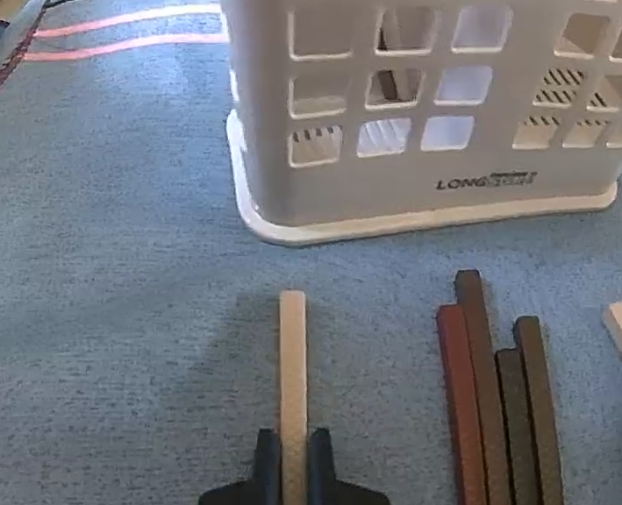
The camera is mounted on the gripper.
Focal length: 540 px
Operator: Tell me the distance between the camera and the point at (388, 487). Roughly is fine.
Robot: 12 centimetres.
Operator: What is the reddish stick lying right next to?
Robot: A dark brown stick
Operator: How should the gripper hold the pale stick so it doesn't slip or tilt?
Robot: Squeeze its long sides firmly
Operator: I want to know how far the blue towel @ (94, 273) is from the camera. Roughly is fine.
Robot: 14 centimetres.
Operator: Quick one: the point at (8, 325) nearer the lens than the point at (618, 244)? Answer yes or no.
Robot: Yes.
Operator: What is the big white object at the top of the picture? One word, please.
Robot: Basket
